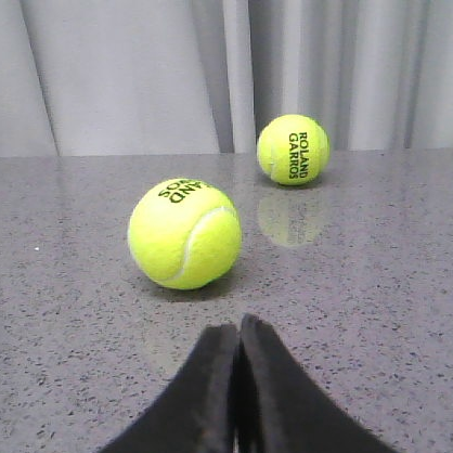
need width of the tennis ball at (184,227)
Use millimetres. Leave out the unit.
68

